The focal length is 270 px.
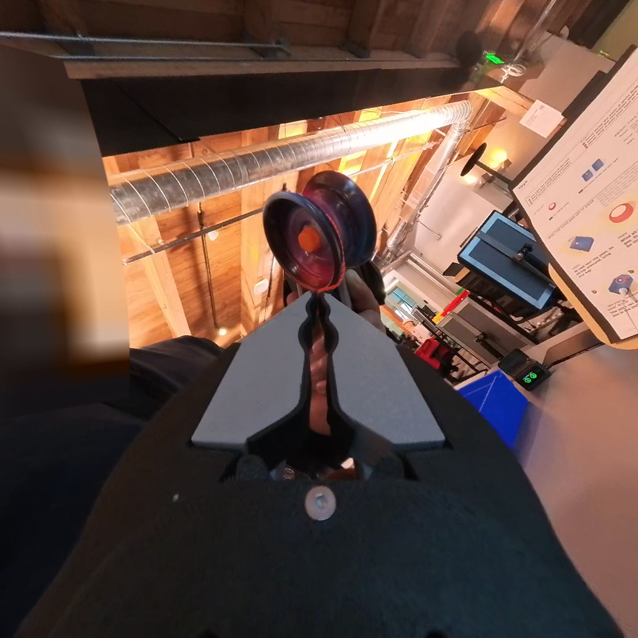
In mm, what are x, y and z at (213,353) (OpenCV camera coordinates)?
(-155, 50, 393)

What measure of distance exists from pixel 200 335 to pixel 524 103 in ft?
19.68

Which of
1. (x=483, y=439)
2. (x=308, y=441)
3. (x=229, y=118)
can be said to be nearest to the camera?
(x=483, y=439)

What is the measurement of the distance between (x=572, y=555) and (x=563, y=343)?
0.62 meters

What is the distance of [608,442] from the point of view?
437mm

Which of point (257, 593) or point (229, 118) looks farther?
point (229, 118)

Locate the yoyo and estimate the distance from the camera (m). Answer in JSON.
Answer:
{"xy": [319, 235], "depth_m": 0.141}

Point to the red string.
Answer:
(343, 265)

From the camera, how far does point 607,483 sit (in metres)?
0.39

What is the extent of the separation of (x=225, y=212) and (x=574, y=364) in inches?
128.97

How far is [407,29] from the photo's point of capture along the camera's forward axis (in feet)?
10.32

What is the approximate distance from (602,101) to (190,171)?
1.86m

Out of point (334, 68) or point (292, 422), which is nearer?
point (292, 422)

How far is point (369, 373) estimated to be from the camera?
3.28 inches

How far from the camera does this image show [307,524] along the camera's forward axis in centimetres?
4.7

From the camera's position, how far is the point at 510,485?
0.185ft

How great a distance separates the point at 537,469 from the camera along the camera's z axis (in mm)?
512

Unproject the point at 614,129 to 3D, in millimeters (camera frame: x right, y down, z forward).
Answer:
(544, -349, 493)

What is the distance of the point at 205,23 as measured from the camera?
182.3 centimetres
